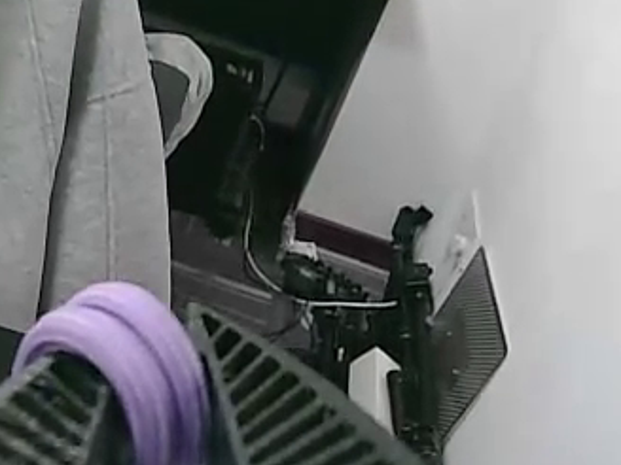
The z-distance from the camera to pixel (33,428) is 4.0 inches.
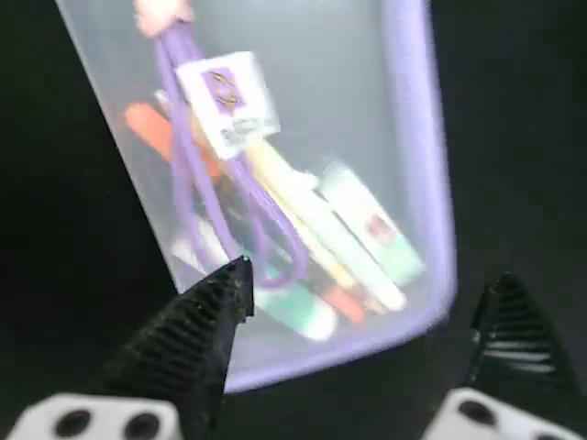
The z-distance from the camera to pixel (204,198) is 7.0 inches.
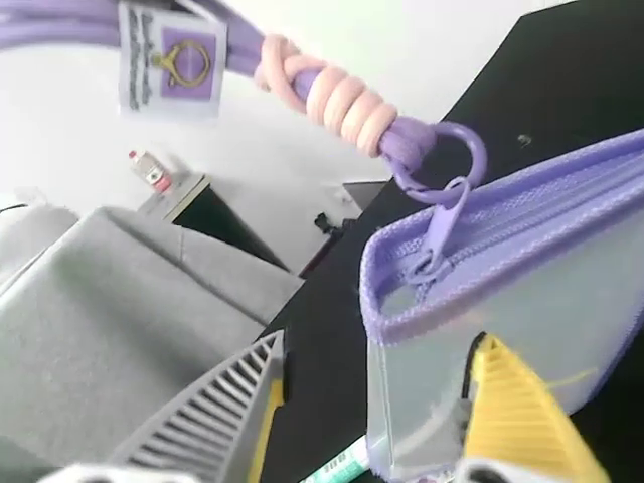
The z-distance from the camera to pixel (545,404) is 3.6 inches.
